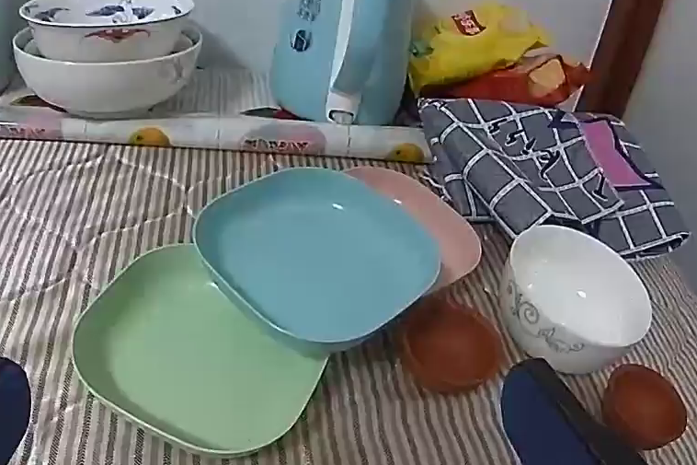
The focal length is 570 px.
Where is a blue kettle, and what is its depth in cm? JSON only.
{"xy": [340, 61], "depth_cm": 51.1}
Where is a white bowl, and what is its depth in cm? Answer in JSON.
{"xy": [90, 90], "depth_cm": 48.4}
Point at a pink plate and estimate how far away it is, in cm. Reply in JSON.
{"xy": [468, 257], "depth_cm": 41.7}
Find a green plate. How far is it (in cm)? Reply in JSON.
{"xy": [166, 352], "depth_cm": 33.8}
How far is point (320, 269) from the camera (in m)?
0.37
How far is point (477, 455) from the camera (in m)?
0.30
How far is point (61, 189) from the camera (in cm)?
45.7
